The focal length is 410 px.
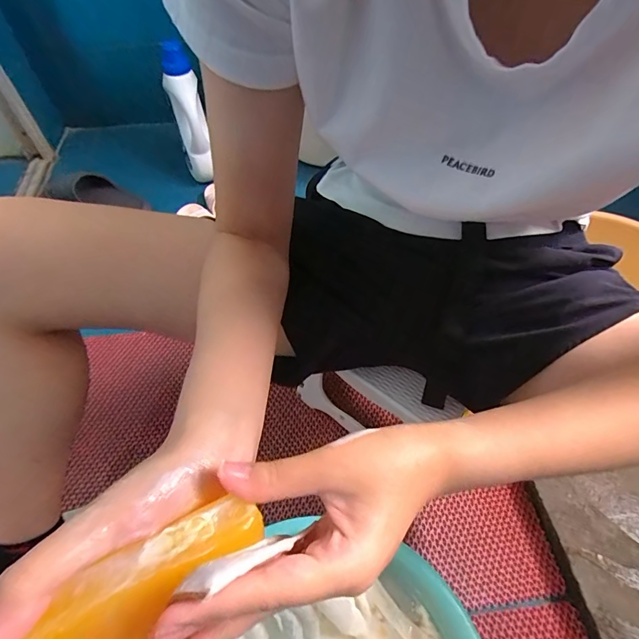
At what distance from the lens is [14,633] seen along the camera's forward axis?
0.454 ft

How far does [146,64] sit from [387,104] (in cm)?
148.7

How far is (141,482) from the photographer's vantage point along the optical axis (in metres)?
0.18

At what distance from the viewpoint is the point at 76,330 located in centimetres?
40.8

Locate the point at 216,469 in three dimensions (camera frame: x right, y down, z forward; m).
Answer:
(-0.050, 0.073, 0.196)

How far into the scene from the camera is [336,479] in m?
0.19

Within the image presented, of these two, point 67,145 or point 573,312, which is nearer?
point 573,312

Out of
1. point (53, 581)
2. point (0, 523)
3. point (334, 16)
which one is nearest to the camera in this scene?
point (53, 581)

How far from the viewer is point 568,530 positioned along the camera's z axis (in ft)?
1.75

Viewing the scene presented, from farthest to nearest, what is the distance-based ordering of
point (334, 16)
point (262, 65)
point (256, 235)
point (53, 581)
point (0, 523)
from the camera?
point (0, 523) > point (256, 235) > point (262, 65) > point (334, 16) > point (53, 581)

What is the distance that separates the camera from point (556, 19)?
0.552ft

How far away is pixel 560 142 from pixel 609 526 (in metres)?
0.55

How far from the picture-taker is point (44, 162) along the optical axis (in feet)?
3.44

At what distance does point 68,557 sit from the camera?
0.502 ft

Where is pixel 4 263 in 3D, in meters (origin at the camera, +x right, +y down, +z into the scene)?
(-0.265, -0.047, 0.341)

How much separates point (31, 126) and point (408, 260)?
1.11 meters

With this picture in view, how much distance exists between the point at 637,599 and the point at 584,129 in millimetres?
577

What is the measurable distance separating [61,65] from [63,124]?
6.08 inches

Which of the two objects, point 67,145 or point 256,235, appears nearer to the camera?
point 256,235

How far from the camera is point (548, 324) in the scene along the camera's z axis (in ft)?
1.18

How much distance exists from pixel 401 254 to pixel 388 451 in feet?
0.76

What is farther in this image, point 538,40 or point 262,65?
point 262,65

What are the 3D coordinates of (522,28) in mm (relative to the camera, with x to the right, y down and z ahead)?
(86, -124, 172)
